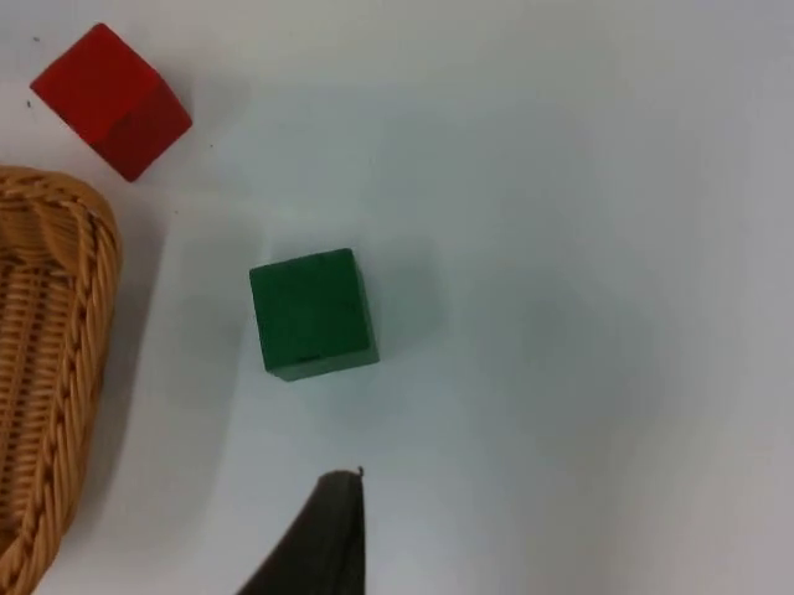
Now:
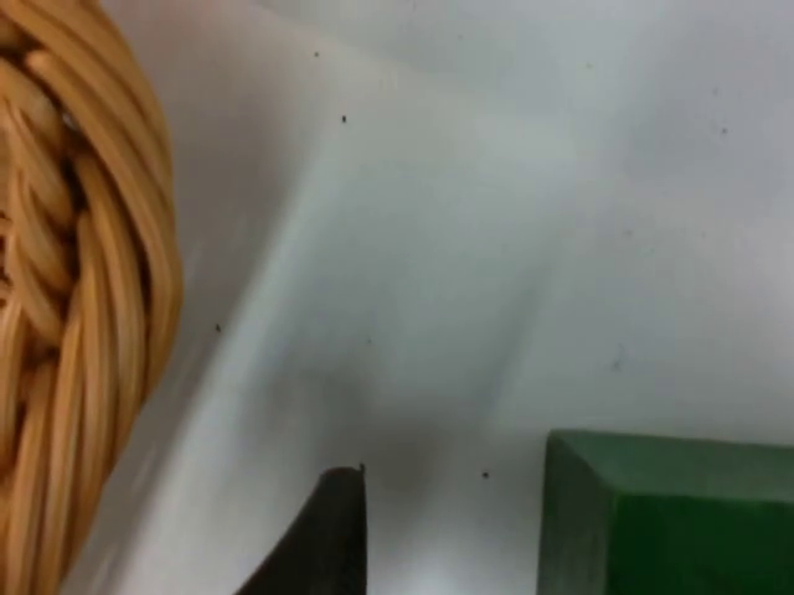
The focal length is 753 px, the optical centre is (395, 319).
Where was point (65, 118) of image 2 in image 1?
[87, 209]
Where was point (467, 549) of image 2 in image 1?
[255, 341]
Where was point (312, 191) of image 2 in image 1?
[172, 236]
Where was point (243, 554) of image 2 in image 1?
[176, 366]
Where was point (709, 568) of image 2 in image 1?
[281, 282]
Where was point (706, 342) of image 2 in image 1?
[319, 248]
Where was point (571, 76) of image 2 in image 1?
[251, 175]
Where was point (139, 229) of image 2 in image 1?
[109, 230]
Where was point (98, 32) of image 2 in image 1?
[90, 190]
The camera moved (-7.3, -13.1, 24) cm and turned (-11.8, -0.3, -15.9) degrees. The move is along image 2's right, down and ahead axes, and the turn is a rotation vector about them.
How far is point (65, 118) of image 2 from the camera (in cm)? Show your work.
In image 1: (87, 209)
Lens distortion: small
With the camera's turn undone = (87, 209) rotated by (11.8, 0.3, 15.9) degrees = (138, -42)
Disparity in y = -42 - 118 = -160 px
Pixels from centre = -42 - 319 = -361 px
Depth = (focal length × move down - pixels from centre × move ahead) / disparity = (753 × (-13.1) - (-361) × 24) / (-160) = (-9864.3 - (-8664)) / (-160) = -1200.3 / (-160) = 7.5 cm
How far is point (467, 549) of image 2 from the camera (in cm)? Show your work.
In image 1: (255, 341)
Lens distortion: small
With the camera's turn undone = (255, 341) rotated by (11.8, 0.3, 15.9) degrees = (277, 147)
Disparity in y = 147 - 549 = -402 px
Pixels from centre = 147 - 319 = -172 px
Depth = (focal length × move down - pixels from centre × move ahead) / disparity = (753 × (-13.1) - (-172) × 24) / (-402) = (-9864.3 - (-4128)) / (-402) = -5736.3 / (-402) = 14.3 cm
